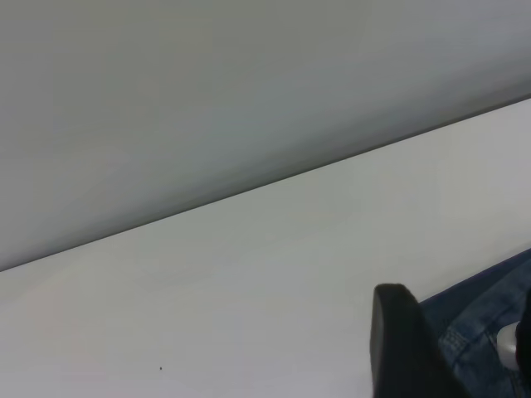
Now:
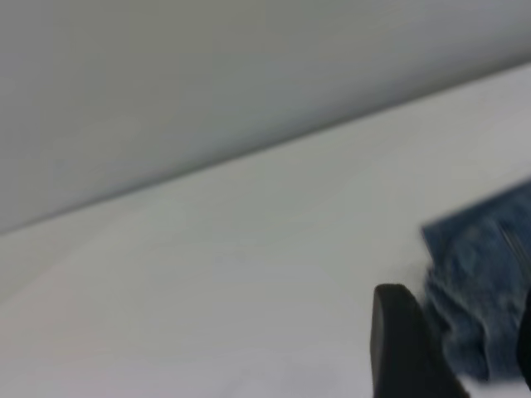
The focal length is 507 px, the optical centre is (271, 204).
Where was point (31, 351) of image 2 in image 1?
out of view
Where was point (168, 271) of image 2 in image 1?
[35, 360]
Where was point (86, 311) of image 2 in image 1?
out of view
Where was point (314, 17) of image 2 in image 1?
[217, 35]
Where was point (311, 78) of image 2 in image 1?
[223, 109]
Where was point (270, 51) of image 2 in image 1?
[163, 77]
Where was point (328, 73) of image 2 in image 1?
[245, 103]
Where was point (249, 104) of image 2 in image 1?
[144, 140]
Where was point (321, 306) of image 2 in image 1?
out of view
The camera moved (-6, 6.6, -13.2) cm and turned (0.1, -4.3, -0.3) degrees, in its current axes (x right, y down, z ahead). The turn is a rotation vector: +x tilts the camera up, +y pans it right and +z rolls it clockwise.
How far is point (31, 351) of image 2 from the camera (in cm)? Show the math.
Same point in image 1: out of view, so can't triangulate
Depth by eye ≈ 63.6 cm
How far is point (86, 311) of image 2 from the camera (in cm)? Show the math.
Same point in image 1: out of view, so can't triangulate
Depth by eye ≈ 64.6 cm
